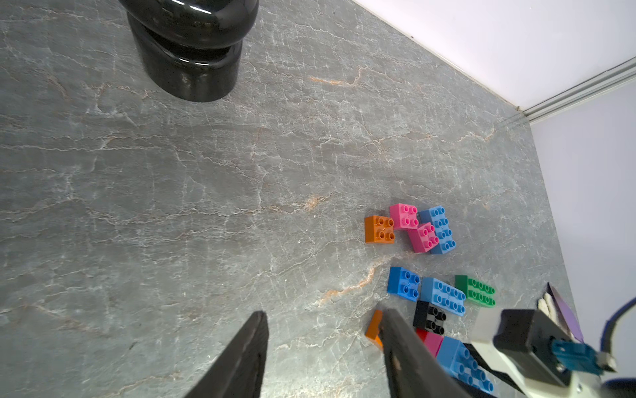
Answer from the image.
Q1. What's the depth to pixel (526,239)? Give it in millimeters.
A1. about 490 mm

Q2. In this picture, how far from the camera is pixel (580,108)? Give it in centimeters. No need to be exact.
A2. about 60 cm

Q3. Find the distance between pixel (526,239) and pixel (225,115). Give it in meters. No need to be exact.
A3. about 0.63 m

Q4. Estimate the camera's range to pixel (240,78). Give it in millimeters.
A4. about 265 mm

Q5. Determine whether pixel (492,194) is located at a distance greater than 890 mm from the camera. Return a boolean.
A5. false

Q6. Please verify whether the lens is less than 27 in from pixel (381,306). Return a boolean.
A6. true

